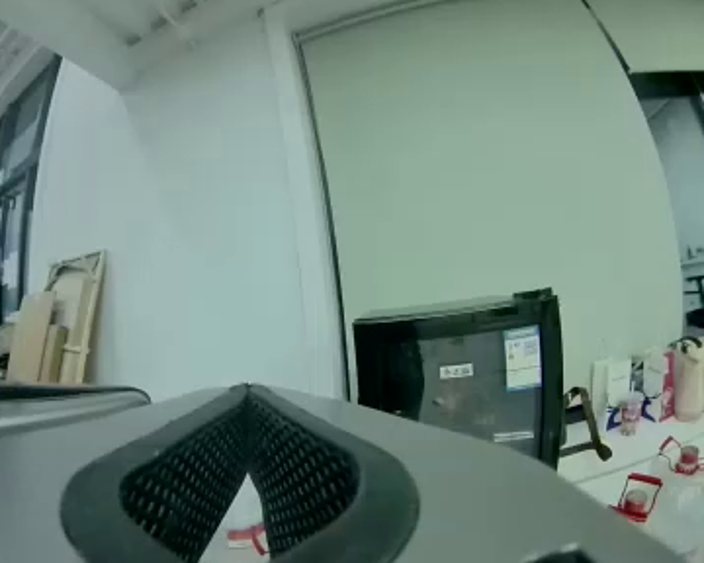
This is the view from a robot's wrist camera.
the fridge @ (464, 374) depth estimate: 1.9 feet
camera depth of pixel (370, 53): 4.4 feet
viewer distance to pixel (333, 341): 4.0 feet
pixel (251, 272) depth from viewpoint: 4.1 feet
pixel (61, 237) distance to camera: 4.6 feet
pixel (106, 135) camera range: 4.5 feet
